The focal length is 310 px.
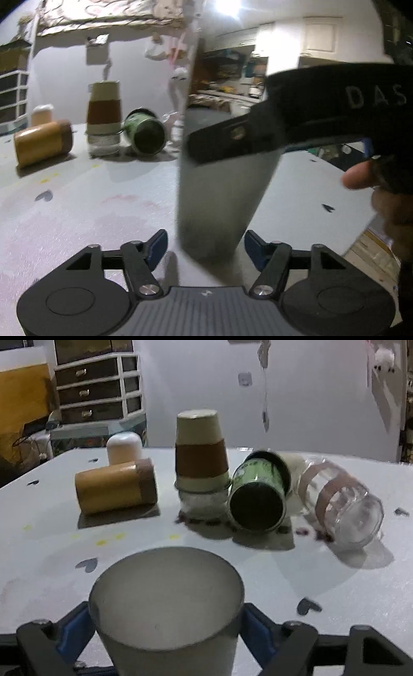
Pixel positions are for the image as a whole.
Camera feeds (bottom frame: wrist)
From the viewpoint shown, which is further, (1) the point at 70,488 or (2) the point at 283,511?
(1) the point at 70,488

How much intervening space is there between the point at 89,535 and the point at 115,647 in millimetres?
346

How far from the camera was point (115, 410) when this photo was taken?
4.020 feet

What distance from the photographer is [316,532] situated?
404mm

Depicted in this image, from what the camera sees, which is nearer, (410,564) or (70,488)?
(410,564)

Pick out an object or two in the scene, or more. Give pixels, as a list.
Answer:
- plain grey cup (167, 617)
- glass (204, 504)

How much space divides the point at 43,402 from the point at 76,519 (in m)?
1.311

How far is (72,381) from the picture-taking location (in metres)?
1.197

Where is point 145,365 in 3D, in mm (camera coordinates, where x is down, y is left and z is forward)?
(-657, 261, 1320)

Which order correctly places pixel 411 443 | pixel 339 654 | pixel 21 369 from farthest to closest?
1. pixel 21 369
2. pixel 411 443
3. pixel 339 654

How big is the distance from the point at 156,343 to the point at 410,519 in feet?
4.083

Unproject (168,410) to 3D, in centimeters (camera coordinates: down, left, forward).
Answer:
(-44.6, 16.6, 139.2)

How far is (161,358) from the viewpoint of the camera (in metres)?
1.287

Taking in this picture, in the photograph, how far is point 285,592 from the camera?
0.305 metres

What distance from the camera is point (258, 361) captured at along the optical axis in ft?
3.898

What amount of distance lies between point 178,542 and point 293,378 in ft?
3.413

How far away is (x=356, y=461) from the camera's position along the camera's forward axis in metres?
0.641

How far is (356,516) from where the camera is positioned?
13.46 inches
